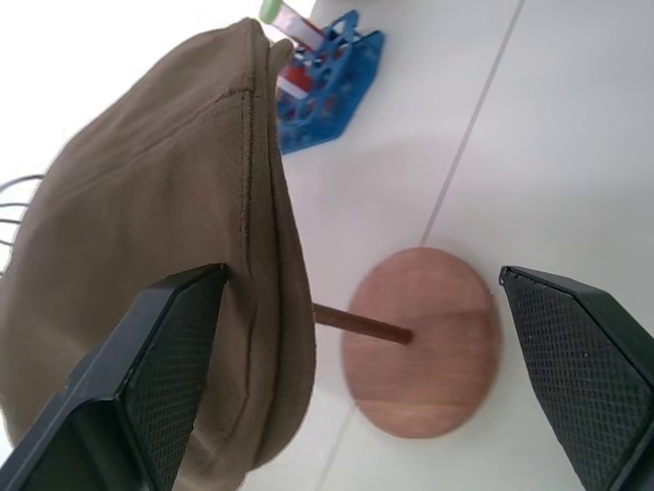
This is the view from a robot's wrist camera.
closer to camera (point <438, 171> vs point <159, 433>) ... Point <159, 433>
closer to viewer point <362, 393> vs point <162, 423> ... Point <162, 423>
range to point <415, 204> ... 35.5 cm
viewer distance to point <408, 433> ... 29.2 cm
